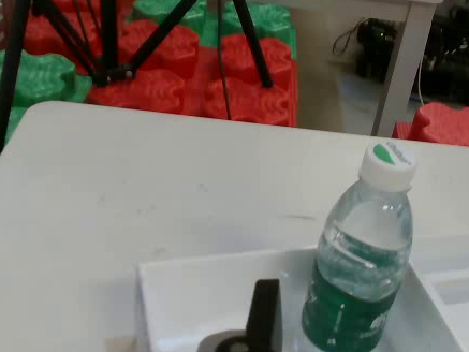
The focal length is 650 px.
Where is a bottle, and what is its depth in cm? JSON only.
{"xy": [365, 242], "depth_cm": 39.8}
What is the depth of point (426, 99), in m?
2.028
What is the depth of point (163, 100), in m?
0.873
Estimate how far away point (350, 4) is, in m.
1.226
